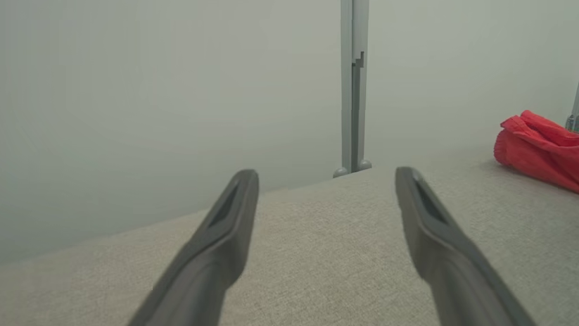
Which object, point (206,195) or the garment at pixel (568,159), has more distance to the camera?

Point (206,195).

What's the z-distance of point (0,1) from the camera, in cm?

47.9cm.

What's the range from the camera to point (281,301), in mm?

239mm.

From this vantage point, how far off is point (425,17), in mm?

769mm.

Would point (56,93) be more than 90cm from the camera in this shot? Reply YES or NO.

NO.

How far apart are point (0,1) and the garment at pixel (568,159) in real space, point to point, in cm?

73.4cm.

